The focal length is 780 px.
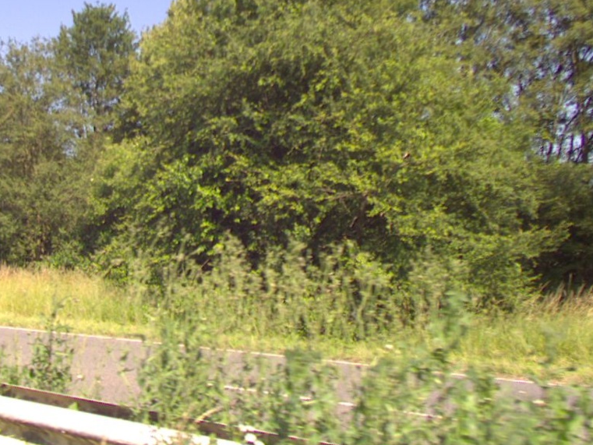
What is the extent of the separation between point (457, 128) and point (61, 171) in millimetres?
23266

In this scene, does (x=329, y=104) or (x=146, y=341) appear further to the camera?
(x=329, y=104)

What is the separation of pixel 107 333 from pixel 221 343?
8.72ft

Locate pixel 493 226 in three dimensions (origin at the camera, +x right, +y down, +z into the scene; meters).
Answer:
(3.45, 0.07, 15.36)

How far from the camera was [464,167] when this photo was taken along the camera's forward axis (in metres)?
14.2

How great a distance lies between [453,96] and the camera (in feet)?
49.1

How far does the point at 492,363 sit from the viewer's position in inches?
491

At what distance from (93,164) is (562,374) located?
2706cm

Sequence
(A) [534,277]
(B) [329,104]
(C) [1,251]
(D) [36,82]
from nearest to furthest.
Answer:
1. (A) [534,277]
2. (B) [329,104]
3. (C) [1,251]
4. (D) [36,82]

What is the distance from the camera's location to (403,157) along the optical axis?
14.0 m

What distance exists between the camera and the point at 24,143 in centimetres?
3431

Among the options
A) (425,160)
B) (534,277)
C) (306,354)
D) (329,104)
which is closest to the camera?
(306,354)

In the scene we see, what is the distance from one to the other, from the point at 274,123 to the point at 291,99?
606 mm

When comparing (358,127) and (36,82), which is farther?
(36,82)

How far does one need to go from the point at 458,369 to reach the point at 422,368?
1.76 feet

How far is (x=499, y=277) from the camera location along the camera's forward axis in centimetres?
1518

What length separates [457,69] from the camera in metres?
14.8

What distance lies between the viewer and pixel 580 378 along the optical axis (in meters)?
10.9

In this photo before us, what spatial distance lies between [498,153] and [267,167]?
4172 mm

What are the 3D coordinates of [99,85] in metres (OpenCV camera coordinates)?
(-9.36, -6.43, 36.28)

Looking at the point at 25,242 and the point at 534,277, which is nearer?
the point at 534,277

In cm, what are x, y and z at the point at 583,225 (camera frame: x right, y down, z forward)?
(742, 9, 2310)

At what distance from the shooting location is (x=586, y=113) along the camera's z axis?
25.7 meters
